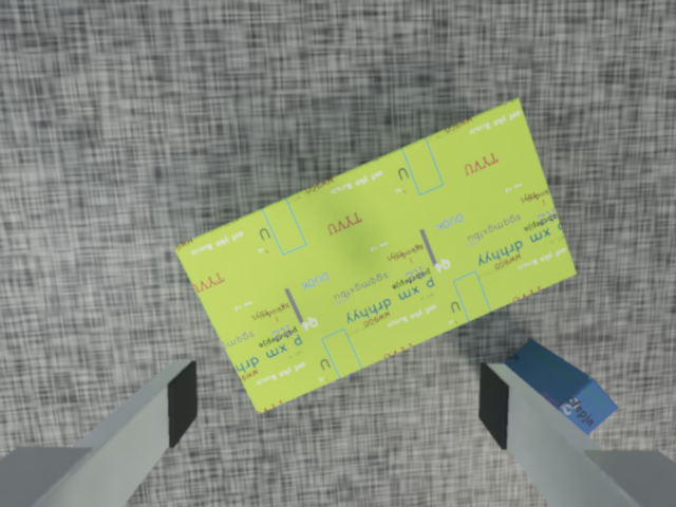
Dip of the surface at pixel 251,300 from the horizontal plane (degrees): 0
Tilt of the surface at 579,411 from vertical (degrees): 90
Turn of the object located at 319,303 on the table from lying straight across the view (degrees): 23
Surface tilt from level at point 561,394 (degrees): 90
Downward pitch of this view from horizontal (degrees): 81
